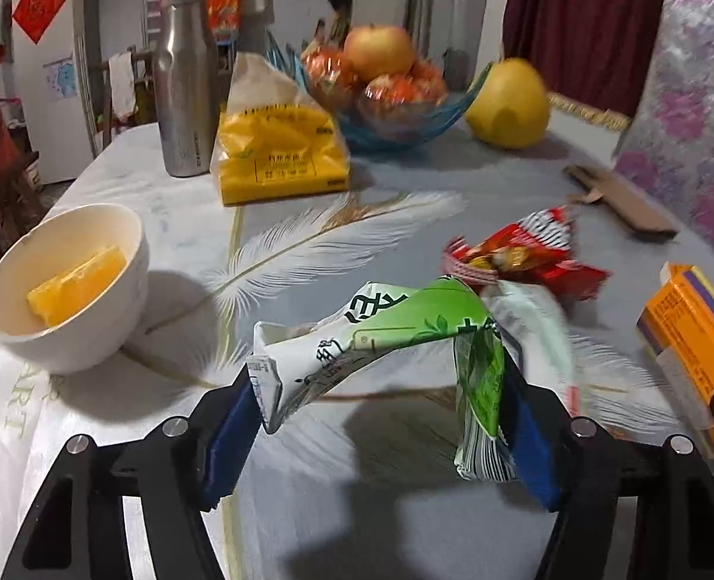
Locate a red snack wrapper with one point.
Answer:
[522, 253]

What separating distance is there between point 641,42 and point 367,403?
0.76 m

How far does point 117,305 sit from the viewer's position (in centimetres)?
15.0

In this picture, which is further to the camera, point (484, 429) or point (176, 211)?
point (176, 211)

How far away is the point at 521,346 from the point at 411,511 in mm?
103

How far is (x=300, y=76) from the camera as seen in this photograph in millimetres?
322

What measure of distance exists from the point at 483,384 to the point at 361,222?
21.6 cm

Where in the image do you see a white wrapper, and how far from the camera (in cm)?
[540, 330], 16.7 cm

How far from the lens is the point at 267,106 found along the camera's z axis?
0.958 ft

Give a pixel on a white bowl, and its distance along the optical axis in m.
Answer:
(71,289), 0.168 m

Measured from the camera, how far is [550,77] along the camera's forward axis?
74.7 cm

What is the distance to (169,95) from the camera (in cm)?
29.7

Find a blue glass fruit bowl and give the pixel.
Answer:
(397, 117)

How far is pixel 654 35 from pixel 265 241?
0.76 m

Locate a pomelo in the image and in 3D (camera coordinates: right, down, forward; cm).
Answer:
(509, 106), at (19.8, -23.8, 40.3)

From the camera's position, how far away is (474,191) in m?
0.35

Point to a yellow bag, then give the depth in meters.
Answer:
(278, 147), 0.307 meters

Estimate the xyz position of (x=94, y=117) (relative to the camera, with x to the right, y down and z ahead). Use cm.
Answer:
(-161.1, -98.1, 159.2)

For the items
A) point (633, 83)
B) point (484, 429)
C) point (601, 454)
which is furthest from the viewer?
point (633, 83)

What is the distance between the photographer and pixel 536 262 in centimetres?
18.6

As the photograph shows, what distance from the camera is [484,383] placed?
0.10 metres

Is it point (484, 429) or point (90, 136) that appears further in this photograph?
point (90, 136)

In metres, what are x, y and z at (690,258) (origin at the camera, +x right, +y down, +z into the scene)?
(0.385, -0.027, 0.290)
